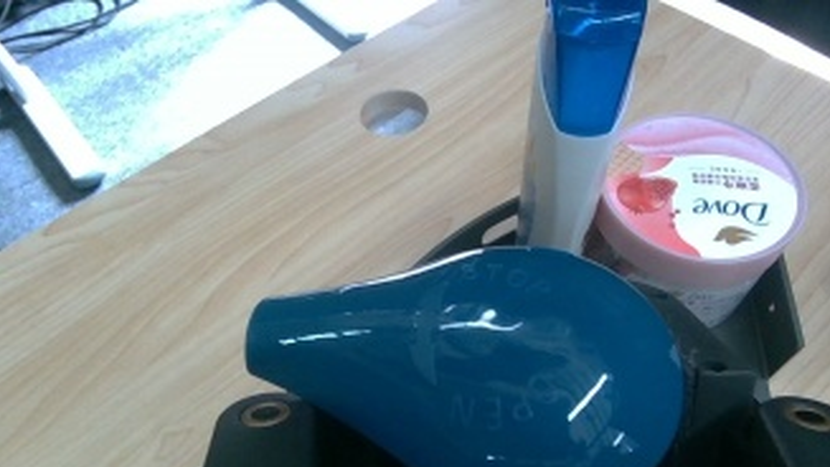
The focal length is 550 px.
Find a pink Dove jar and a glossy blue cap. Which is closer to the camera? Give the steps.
Pink Dove jar: pixel (699, 222), depth ≈ 25.0 cm
Glossy blue cap: pixel (488, 359), depth ≈ 7.1 cm
Compare the depths: 7.1 < 25.0
Answer: glossy blue cap
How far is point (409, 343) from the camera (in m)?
0.072
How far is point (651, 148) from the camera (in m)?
0.274
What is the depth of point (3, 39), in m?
1.542
